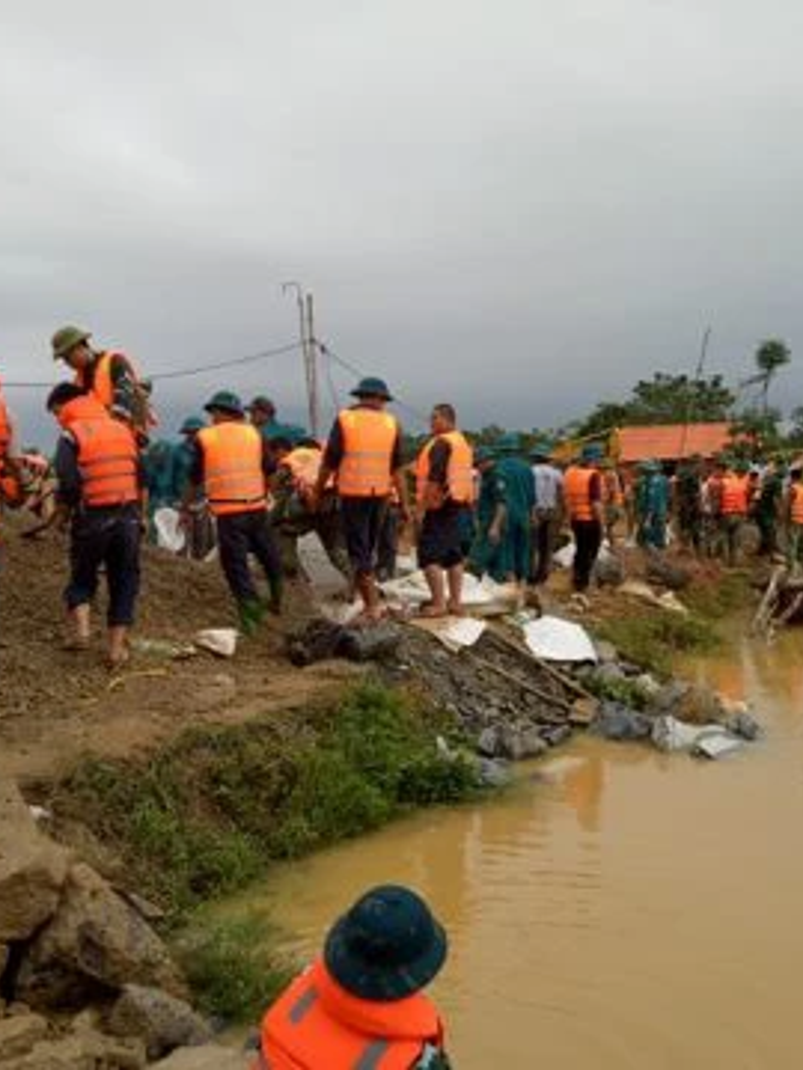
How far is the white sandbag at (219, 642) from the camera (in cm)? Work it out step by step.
Edges: (193, 640), (240, 640)
Real size ≈ 33.4 cm
Size in the image = 240 - 193 = 47 px
Focal length ≈ 1130 px
Depth = focal length · real size / size in the image = 1130 · 33.4 / 47 = 803.0 cm
